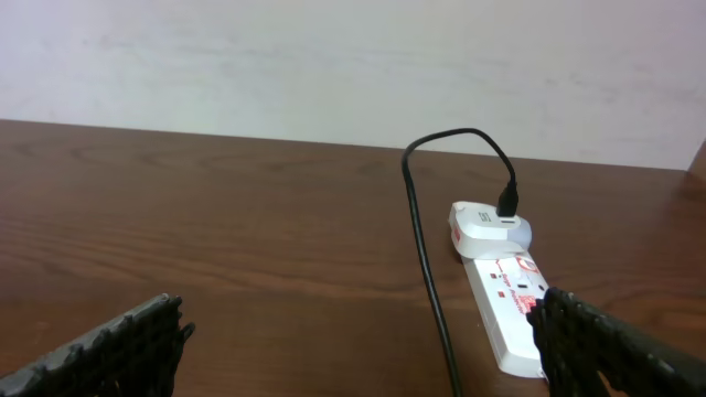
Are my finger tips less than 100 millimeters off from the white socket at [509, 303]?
no
